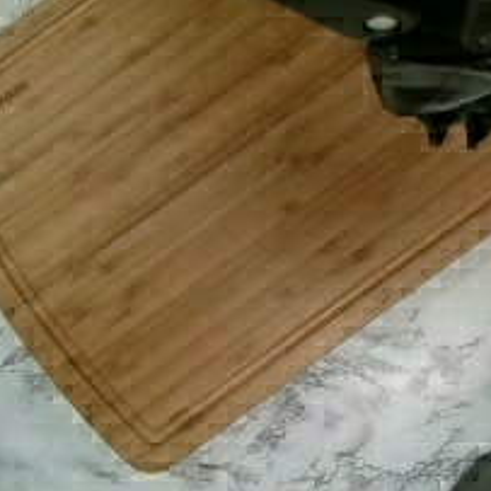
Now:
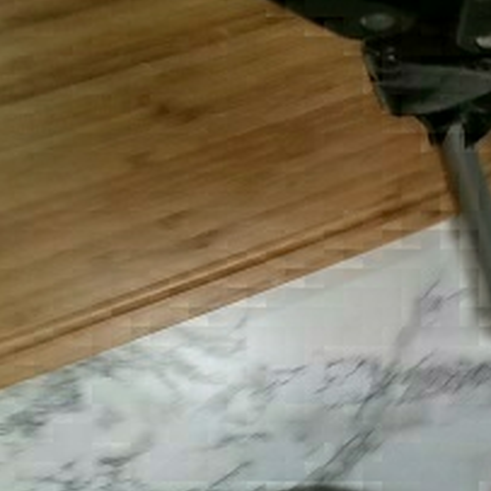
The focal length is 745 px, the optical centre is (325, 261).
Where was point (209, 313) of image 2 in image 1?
[382, 314]
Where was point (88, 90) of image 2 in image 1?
[236, 163]
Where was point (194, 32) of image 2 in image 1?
[304, 86]
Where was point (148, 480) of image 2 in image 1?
[380, 462]
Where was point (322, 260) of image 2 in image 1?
[468, 239]
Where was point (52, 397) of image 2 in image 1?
[283, 413]
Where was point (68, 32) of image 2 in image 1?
[209, 122]
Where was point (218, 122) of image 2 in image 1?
[345, 152]
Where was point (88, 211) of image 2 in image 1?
[264, 258]
